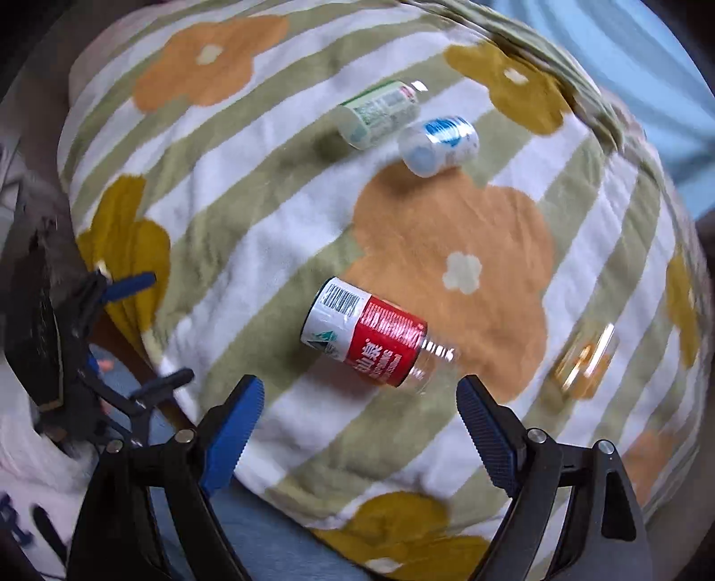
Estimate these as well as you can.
<question>Judging by the image, how wide do you think the red label is?
1) 0.05 m 2) 0.03 m</question>
<answer>1</answer>
<question>how far the red label @ (x=388, y=335) from the flowered blanket @ (x=207, y=168)
1) 0.29 m 2) 0.06 m 3) 0.13 m 4) 0.03 m</question>
<answer>1</answer>
<question>What depth would a depth sensor at the camera report for the red label?
1) 0.40 m 2) 0.19 m 3) 0.83 m 4) 1.72 m</question>
<answer>2</answer>
